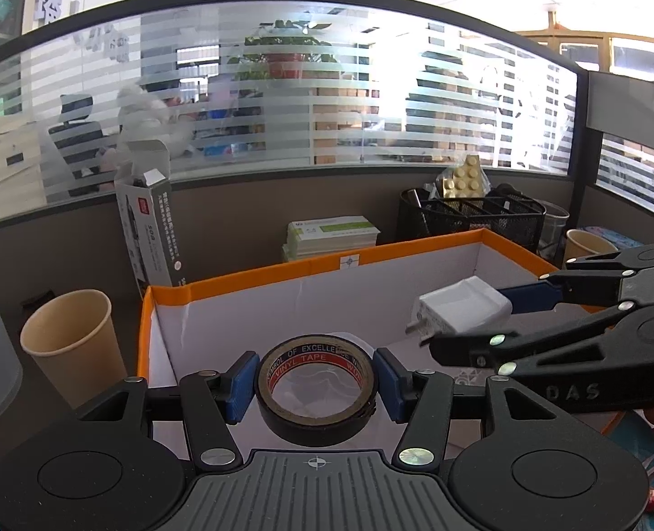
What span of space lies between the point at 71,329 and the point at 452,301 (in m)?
0.273

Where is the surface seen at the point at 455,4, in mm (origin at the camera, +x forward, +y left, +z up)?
(3373, -1777, 3592)

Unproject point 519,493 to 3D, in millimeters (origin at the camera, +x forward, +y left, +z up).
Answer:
(43, -35, -40)

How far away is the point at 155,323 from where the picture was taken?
192 mm

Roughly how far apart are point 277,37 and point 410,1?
0.172 m

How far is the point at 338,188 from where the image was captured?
1.281 feet

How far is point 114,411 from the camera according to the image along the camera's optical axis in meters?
0.075

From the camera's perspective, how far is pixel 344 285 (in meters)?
0.249

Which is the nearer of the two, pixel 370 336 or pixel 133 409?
pixel 133 409

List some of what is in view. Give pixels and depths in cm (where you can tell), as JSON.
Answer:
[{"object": "charger", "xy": [467, 310], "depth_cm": 17.6}, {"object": "tall grey carton", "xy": [150, 231], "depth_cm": 28.5}, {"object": "orange-rimmed white box", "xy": [245, 278], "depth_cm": 21.5}, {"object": "paper cup", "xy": [75, 339]}]

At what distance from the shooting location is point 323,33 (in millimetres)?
308

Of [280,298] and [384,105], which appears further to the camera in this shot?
[384,105]

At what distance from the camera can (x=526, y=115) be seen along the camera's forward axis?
422 mm

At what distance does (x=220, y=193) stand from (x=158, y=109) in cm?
11.9

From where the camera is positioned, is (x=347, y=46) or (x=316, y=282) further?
(x=347, y=46)

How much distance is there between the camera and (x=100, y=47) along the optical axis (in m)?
0.241

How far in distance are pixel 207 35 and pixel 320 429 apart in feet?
1.187

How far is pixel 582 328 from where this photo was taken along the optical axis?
10.0cm
